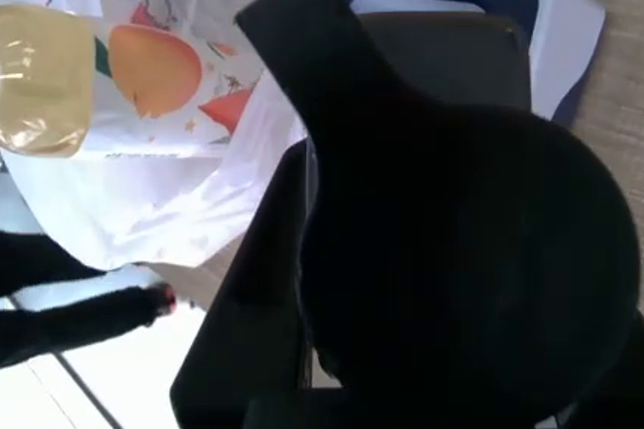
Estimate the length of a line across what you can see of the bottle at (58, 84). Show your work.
True span ≈ 5.5 cm
Edges: (45, 155), (71, 15)
Span in the image = √((71 − 45)² + (155 − 15)²) = 142 px
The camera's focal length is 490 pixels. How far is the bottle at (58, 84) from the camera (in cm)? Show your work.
Distance = focal length × true span / span in the image = 490 × 5.5 / 142 = 19.0 cm
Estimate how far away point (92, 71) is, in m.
0.19
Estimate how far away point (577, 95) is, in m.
0.18
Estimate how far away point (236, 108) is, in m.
0.24
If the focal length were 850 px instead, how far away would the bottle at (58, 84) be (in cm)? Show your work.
Distance = focal length × true span / span in the image = 850 × 5.5 / 142 = 32.9 cm
